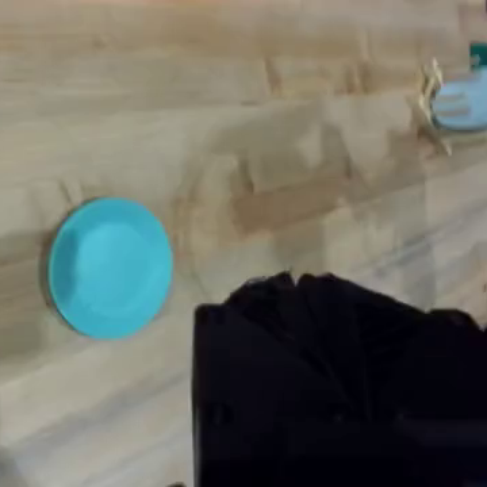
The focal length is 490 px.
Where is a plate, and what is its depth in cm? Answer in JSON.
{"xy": [110, 257], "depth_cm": 40.1}
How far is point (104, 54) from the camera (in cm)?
39.5
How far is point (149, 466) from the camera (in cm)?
44.0
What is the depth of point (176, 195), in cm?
44.7
